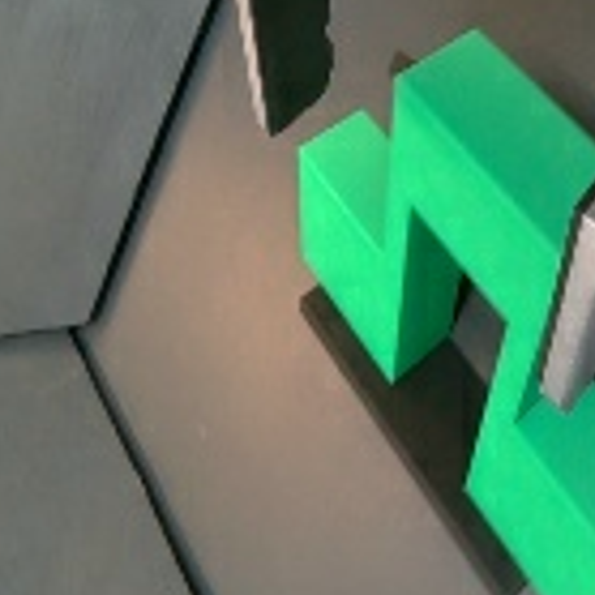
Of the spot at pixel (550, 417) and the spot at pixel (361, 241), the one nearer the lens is the spot at pixel (550, 417).
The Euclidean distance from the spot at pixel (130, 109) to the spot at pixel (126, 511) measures 6.6 inches.
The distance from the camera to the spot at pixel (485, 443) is 8.1 inches.
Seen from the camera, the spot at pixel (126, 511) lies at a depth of 15.0 inches.
